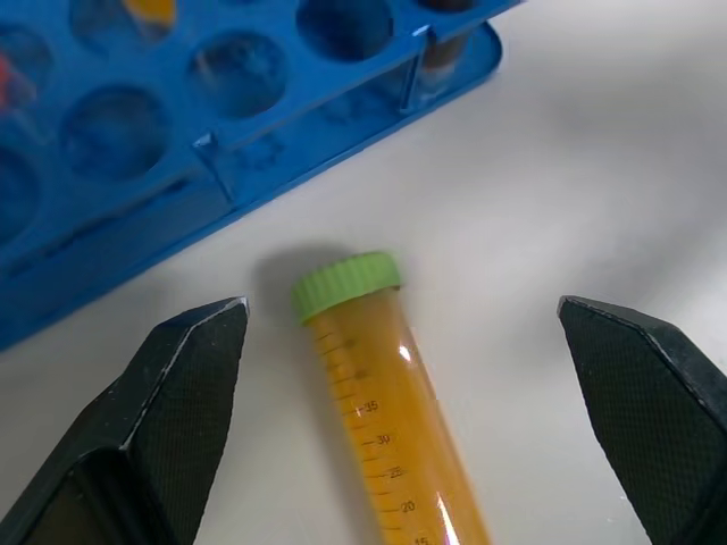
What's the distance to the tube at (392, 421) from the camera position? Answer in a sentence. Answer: It's roughly 12.8 cm from the lens.
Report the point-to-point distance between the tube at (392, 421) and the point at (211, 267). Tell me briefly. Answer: Close to 8.0 cm.
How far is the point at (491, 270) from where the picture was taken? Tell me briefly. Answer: About 16.2 cm from the camera.
